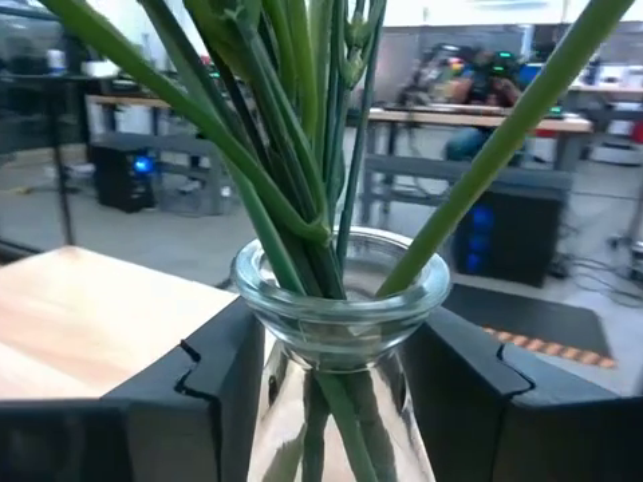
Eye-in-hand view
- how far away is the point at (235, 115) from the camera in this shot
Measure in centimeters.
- 8.1 cm
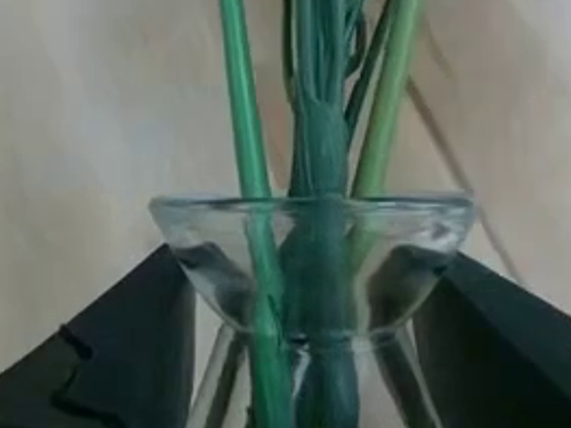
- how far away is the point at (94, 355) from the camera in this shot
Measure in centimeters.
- 7.0 cm
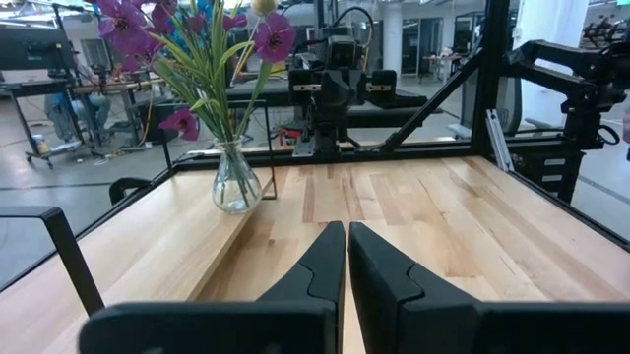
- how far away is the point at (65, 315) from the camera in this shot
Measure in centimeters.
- 32.0 cm
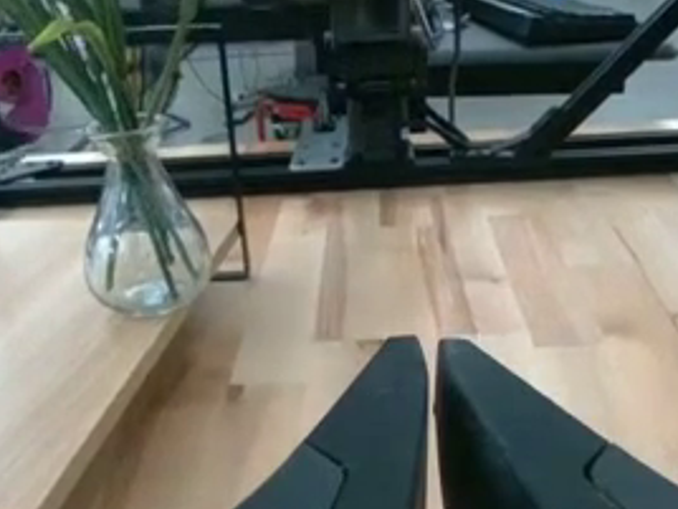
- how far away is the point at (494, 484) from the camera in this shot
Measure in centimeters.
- 7.6 cm
